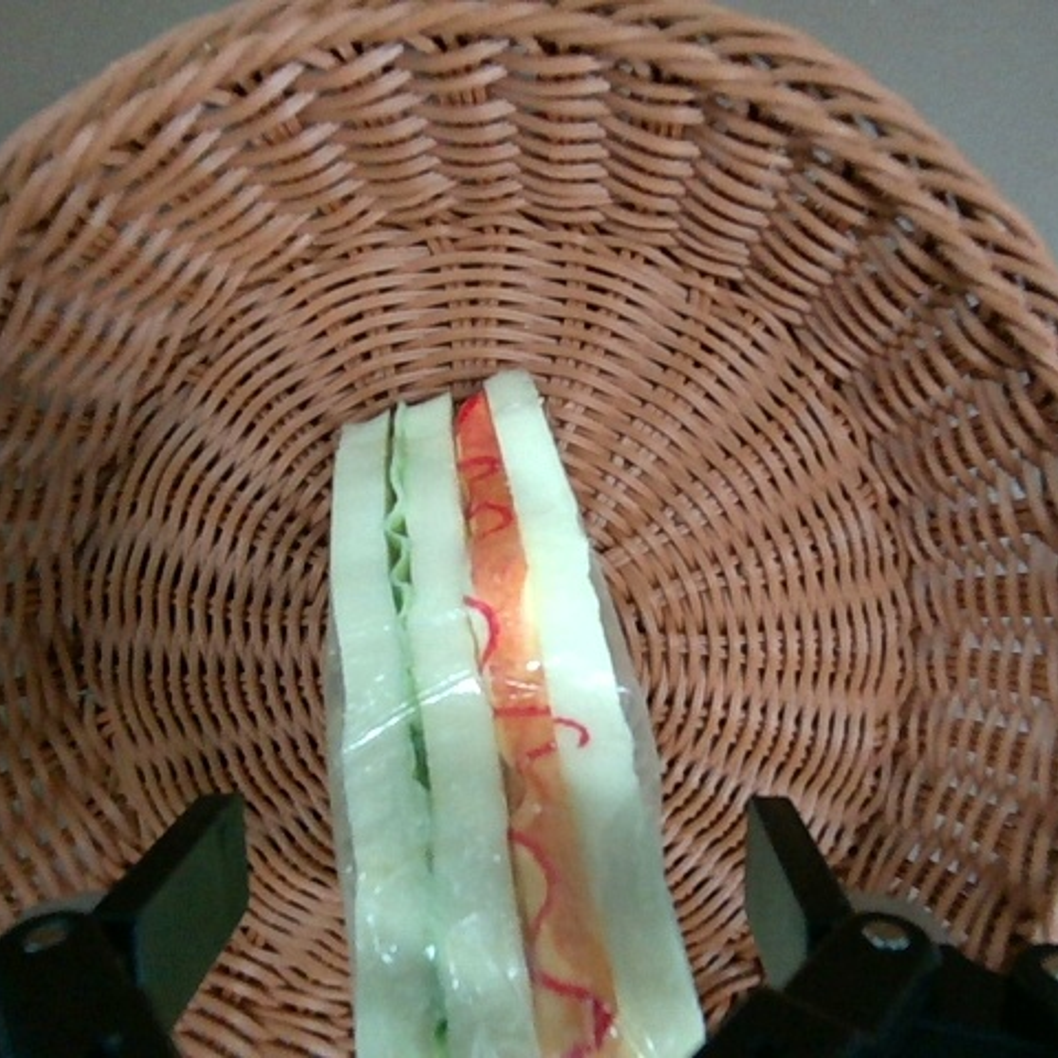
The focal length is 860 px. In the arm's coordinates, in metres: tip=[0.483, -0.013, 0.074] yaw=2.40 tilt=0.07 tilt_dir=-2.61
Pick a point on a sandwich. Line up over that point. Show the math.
Sandwich: at (492, 750)
Spot straight below the gripper: (502, 814)
Gap right in the picture ≈ 0.000 m
Gap up in the picture ≈ 0.019 m
Picture right, in the arm's axes = (cos(yaw), sin(yaw)) = (cos(2.40), sin(2.40)) = (-0.737, 0.675)
Picture up, in the arm's axes = (-sin(yaw), cos(yaw)) = (-0.675, -0.737)
Move = gap right * picture right + gap up * picture up = 0.000 * (-0.737, 0.675) + 0.019 * (-0.675, -0.737) = (-0.013, -0.014) m
Target = tip + move = (0.483, -0.013) + (-0.013, -0.014) = (0.470, -0.027) m
Length of the move = sqrt((-0.013)^2 + (-0.014)^2) = 0.019 m
Lined up before the move (within 0.02 m)? 0.019 < 0.02, so yes
